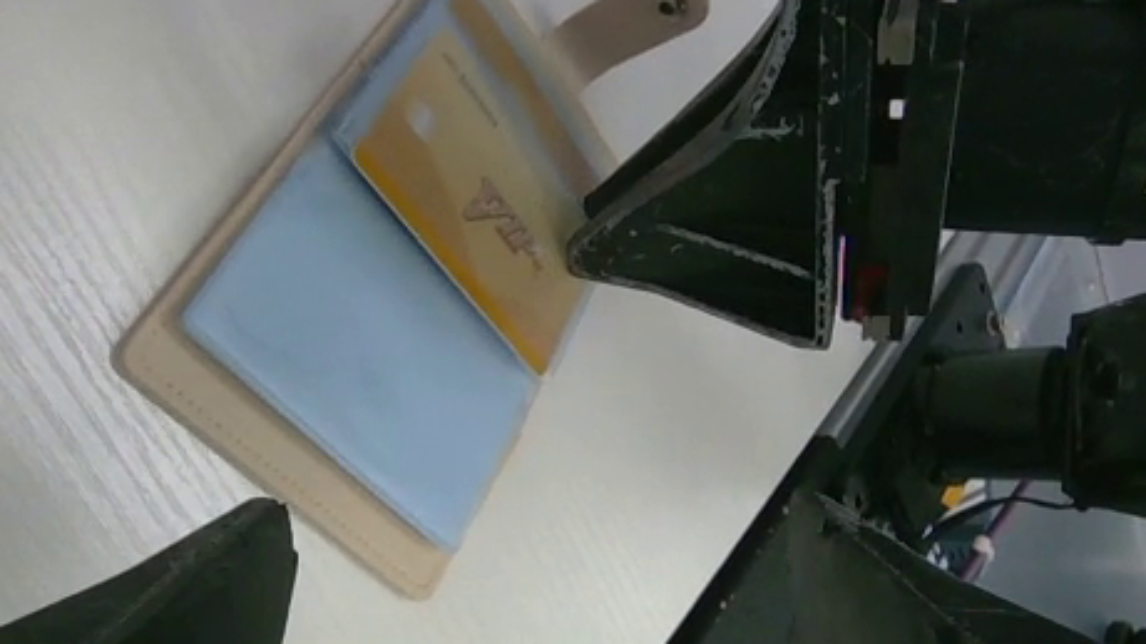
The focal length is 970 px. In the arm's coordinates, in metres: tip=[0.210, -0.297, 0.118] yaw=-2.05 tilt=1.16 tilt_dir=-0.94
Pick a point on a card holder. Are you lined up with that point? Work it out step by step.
Card holder: at (309, 344)
Spot straight below the gripper: (216, 512)
Error right in the picture ≈ 0.020 m
Error up in the picture ≈ 0.040 m
Picture right, in the arm's axes = (cos(yaw), sin(yaw)) = (cos(-2.05), sin(-2.05)) = (-0.461, -0.887)
Picture up, in the arm's axes = (-sin(yaw), cos(yaw)) = (0.887, -0.461)
Move = error right * picture right + error up * picture up = 0.020 * (-0.461, -0.887) + 0.040 * (0.887, -0.461) = (0.026, -0.036) m
Target = tip + move = (0.210, -0.297) + (0.026, -0.036) = (0.236, -0.333) m
Distance to move = sqrt(0.026^2 + (-0.036)^2) = 0.044 m
Lined up (within 0.02 m)? 0.044 >= 0.02, so no
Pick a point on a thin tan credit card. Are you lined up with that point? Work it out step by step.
Thin tan credit card: at (448, 157)
Spot straight below the gripper: (216, 512)
Error right in the picture ≈ 0.062 m
Error up in the picture ≈ 0.097 m
Picture right, in the arm's axes = (cos(yaw), sin(yaw)) = (cos(-2.05), sin(-2.05)) = (-0.461, -0.887)
Picture up, in the arm's axes = (-sin(yaw), cos(yaw)) = (0.887, -0.461)
Move = error right * picture right + error up * picture up = 0.062 * (-0.461, -0.887) + 0.097 * (0.887, -0.461) = (0.057, -0.100) m
Target = tip + move = (0.210, -0.297) + (0.057, -0.100) = (0.267, -0.397) m
Distance to move = sqrt(0.057^2 + (-0.100)^2) = 0.115 m
Lined up (within 0.02 m)? 0.115 >= 0.02, so no
